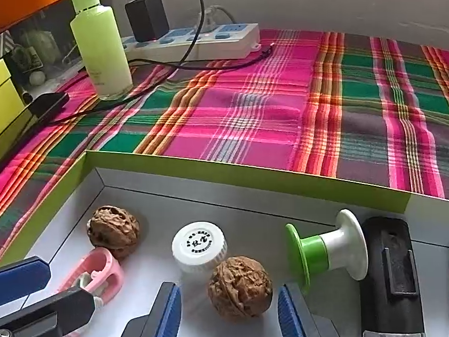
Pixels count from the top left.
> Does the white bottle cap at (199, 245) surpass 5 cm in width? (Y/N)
N
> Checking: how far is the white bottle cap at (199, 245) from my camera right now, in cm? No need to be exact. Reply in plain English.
From where the picture was taken, the white bottle cap at (199, 245) is about 15 cm away.
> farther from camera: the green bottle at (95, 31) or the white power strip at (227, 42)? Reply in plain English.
Out of the green bottle at (95, 31) and the white power strip at (227, 42), the one further from the camera is the white power strip.
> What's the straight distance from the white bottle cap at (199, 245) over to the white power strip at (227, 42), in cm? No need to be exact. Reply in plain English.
Measured in 3D, the distance from the white bottle cap at (199, 245) to the white power strip at (227, 42) is 28 cm.
